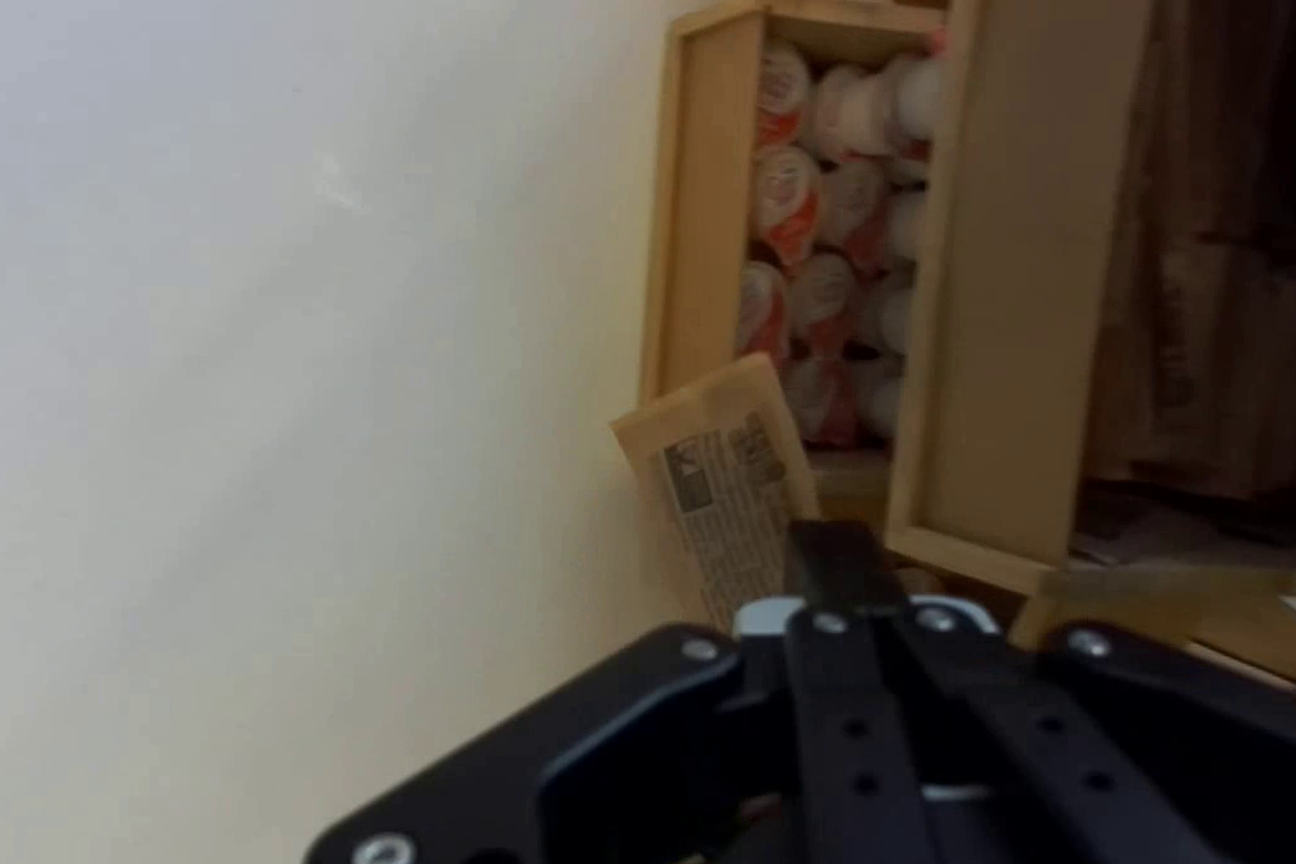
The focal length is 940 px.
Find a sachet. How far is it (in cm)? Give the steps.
Pixel: (716, 461)
Edges: (650, 523), (810, 467)
Size in pixels = sqrt((810 - 650)**2 + (523 - 467)**2) = 170 px
True size ~ 3.4 cm
Depth = focal length * true size / size in pixels = 940 * 3.4 / 170 = 18.8 cm
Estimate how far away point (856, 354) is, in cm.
38.6
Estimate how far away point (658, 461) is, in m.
0.187
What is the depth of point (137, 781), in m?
0.286
